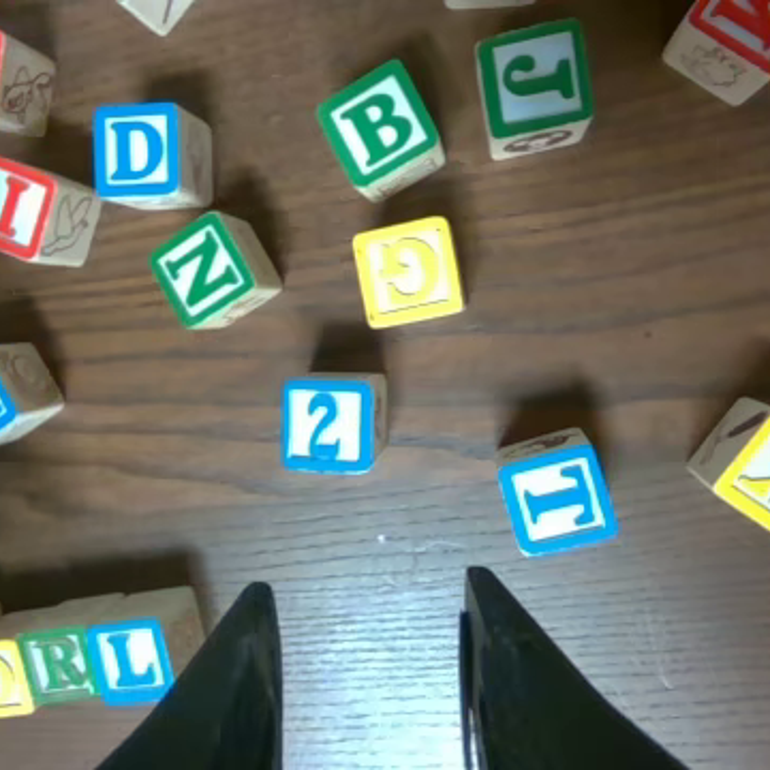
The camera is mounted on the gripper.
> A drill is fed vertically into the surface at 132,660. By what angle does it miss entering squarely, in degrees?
1
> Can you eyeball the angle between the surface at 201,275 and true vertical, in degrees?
89
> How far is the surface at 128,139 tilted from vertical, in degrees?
90
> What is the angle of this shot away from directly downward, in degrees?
10
